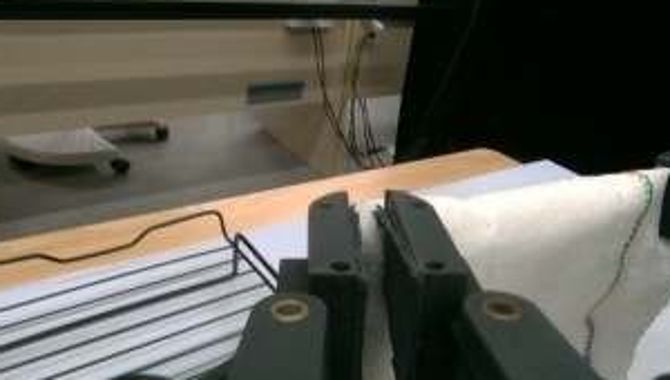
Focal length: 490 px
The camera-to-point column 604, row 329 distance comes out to 17.7 cm.
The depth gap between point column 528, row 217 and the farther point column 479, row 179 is 49.0 cm.
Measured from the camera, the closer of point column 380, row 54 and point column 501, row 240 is point column 501, row 240.
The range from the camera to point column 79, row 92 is 128.3 cm.
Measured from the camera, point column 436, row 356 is 8.1 cm away.
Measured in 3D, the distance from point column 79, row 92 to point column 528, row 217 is 138.7 cm.
